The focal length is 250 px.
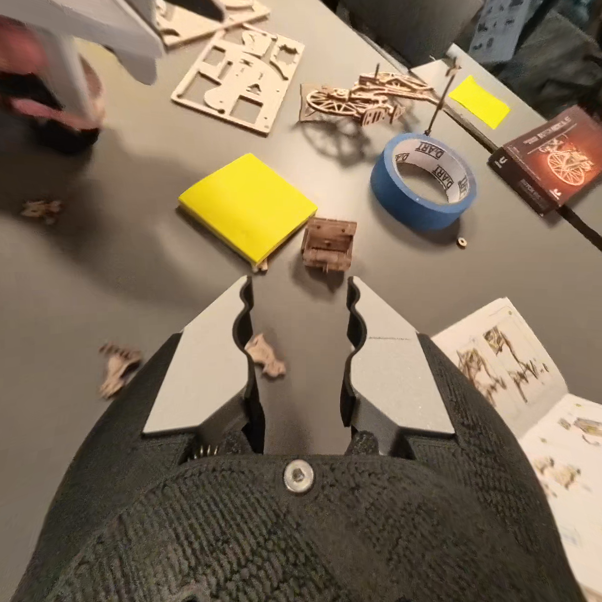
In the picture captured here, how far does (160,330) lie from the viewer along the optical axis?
0.156 meters

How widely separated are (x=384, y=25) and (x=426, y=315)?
0.493m

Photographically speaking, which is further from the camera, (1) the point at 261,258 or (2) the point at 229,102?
(2) the point at 229,102

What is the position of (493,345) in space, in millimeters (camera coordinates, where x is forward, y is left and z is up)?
(198, -151, -35)

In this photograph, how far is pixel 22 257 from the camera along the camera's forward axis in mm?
154

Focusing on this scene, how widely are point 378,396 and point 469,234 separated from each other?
25.2cm

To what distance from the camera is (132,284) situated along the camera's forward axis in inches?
6.40

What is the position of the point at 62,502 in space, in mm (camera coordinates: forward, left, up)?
(50, 47, -40)

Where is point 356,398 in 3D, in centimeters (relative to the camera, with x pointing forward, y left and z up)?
(7.0, -1.5, -2.7)

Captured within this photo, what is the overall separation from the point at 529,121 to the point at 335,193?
14.60 inches

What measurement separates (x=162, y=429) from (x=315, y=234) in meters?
0.156

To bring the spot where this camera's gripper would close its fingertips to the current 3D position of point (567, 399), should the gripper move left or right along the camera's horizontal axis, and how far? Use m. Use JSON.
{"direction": "right", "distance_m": 0.211}

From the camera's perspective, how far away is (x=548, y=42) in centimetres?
255.4

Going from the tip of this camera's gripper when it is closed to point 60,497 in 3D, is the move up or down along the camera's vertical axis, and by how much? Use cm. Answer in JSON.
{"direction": "down", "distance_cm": 5.3}

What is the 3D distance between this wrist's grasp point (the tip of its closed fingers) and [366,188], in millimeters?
145

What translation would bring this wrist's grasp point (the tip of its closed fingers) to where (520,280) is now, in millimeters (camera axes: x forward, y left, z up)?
(91, -212, 6)

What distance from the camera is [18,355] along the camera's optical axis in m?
0.136

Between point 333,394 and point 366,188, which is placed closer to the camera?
point 333,394

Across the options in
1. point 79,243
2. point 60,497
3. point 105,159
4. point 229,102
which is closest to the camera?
point 60,497

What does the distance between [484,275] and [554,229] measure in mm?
139

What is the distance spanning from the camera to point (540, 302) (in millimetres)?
239

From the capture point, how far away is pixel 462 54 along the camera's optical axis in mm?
402

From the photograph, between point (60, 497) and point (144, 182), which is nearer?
point (60, 497)

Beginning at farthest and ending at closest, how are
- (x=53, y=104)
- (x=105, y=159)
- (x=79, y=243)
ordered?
(x=105, y=159), (x=79, y=243), (x=53, y=104)

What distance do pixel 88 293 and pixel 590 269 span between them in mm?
462

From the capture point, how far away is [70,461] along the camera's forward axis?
0.410ft

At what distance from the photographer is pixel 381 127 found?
28.4 centimetres
